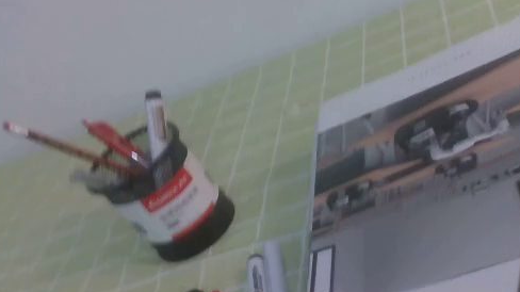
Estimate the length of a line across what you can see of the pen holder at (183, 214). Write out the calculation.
True size: about 8.7 cm
Edges: (144, 173), (205, 248)
Size in the image = sqrt((205 - 144)^2 + (248 - 173)^2) = 97 px
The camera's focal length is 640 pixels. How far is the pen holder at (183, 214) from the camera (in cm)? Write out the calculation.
Depth = focal length * true size / size in the image = 640 * 8.7 / 97 = 57.4 cm
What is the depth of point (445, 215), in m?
0.373
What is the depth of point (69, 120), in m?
0.923
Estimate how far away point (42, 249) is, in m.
0.714
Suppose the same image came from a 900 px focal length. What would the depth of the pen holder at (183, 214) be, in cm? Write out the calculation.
Depth = focal length * true size / size in the image = 900 * 8.7 / 97 = 80.7 cm
